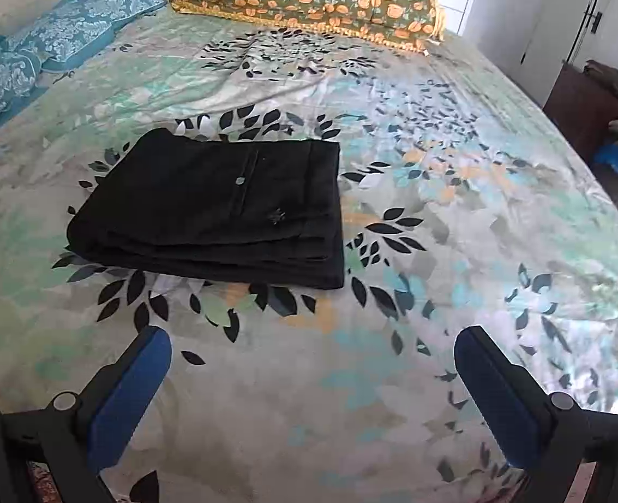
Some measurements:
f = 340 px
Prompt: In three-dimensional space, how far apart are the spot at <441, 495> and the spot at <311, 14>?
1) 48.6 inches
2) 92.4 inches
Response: 1

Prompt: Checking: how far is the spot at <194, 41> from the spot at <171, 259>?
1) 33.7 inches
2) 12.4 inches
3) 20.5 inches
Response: 1

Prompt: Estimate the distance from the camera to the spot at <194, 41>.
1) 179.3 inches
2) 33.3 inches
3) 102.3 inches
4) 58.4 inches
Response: 2

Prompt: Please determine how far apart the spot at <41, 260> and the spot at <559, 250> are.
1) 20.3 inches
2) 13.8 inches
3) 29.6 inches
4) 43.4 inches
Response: 3

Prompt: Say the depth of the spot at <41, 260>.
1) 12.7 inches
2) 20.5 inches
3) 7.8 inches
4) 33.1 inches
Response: 1

